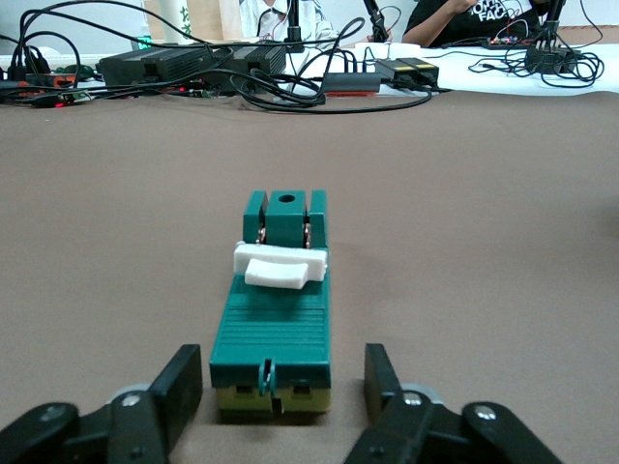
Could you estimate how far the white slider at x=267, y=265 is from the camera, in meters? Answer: Approximately 0.152m
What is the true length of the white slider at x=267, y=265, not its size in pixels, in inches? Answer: Approximately 1.5in
